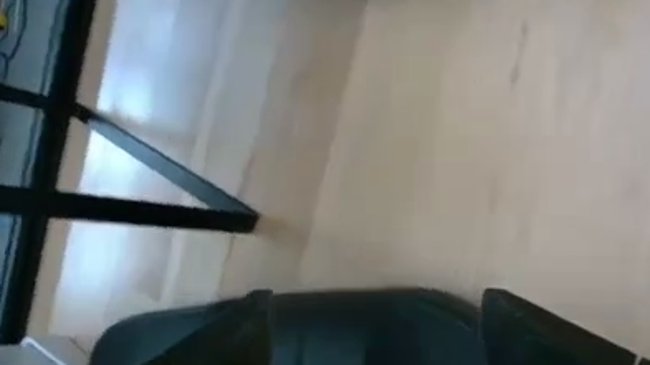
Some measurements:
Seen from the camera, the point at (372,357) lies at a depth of 16.1 cm.
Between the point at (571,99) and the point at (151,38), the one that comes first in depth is the point at (571,99).
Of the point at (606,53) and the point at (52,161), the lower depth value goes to the point at (606,53).
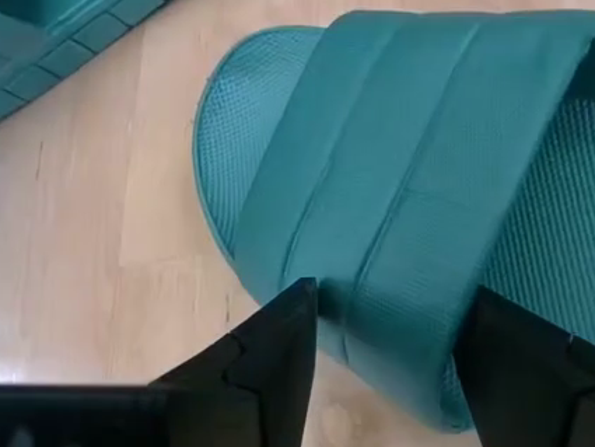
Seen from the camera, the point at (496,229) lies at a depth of 8.4 cm.
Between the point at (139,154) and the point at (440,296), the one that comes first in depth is the point at (440,296).
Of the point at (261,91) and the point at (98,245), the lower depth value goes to the point at (261,91).
